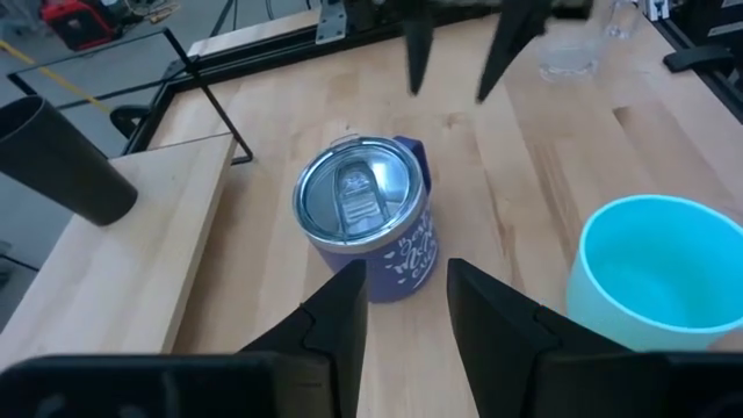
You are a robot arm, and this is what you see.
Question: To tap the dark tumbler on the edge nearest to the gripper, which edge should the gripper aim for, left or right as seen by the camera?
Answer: right

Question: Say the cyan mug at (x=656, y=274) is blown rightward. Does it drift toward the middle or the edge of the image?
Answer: the edge

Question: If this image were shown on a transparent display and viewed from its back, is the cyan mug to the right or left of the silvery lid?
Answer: left

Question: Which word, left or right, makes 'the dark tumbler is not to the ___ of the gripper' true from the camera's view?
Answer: right

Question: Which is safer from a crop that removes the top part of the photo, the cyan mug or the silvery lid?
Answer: the cyan mug

